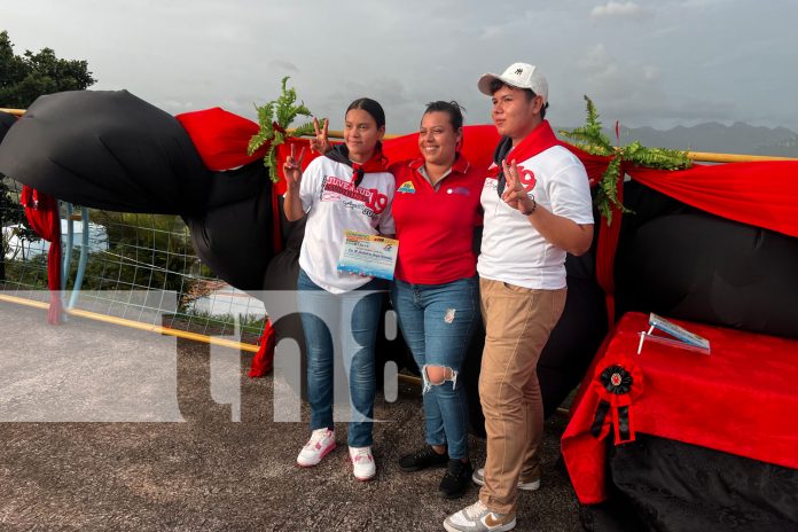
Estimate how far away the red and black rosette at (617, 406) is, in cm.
166.1
